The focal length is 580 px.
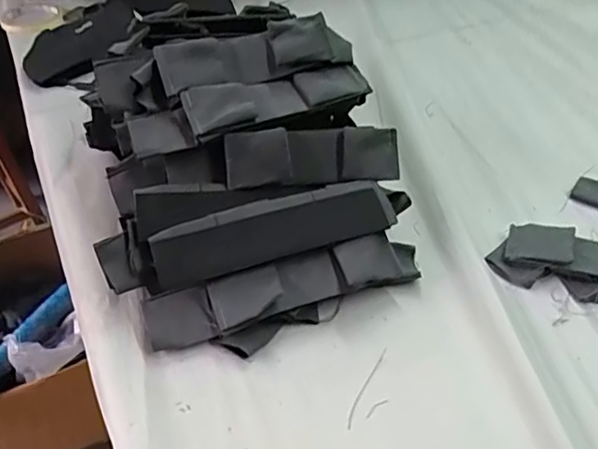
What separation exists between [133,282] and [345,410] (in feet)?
0.597

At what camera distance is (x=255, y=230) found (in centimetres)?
44.3

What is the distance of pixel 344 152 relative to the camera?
48.9cm

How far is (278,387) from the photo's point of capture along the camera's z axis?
15.90 inches

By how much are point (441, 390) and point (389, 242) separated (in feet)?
0.423

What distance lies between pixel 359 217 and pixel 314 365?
0.122 metres

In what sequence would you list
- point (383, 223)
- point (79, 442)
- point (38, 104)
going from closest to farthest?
point (383, 223), point (38, 104), point (79, 442)

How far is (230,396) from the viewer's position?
0.396m

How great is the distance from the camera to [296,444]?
1.216 ft

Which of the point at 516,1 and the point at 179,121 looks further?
the point at 516,1

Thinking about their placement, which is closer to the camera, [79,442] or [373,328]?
[373,328]

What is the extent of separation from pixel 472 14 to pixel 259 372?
74.0 cm

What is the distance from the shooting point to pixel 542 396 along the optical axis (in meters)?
0.401

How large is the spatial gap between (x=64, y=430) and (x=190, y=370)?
74.9 cm

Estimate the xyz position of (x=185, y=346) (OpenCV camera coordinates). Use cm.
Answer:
(-8.3, 8.9, 42.2)

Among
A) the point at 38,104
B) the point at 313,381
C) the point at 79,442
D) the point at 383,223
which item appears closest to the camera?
the point at 313,381

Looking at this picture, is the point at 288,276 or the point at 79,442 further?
the point at 79,442

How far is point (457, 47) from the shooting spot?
85.2cm

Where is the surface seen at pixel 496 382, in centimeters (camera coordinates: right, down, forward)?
(14.1, 11.2, 40.9)

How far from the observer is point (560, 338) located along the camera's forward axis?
436 millimetres

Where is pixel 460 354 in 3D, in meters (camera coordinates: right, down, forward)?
(0.120, 0.096, 0.425)

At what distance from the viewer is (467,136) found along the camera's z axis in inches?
26.89

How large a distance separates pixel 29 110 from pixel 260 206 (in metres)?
0.383
